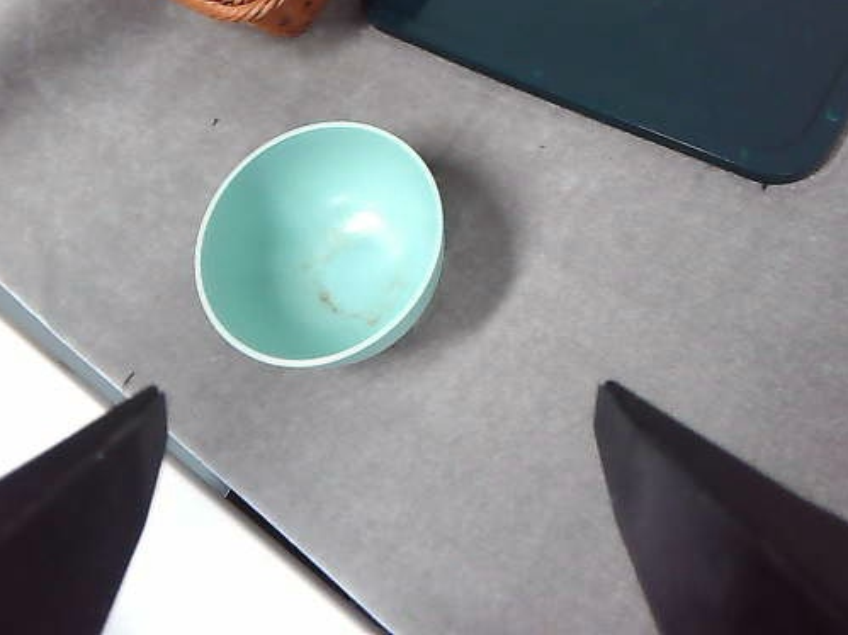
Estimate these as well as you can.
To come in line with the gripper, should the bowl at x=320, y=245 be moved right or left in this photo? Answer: right
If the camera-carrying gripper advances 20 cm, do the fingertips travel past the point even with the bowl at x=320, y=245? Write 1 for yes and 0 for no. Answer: 0
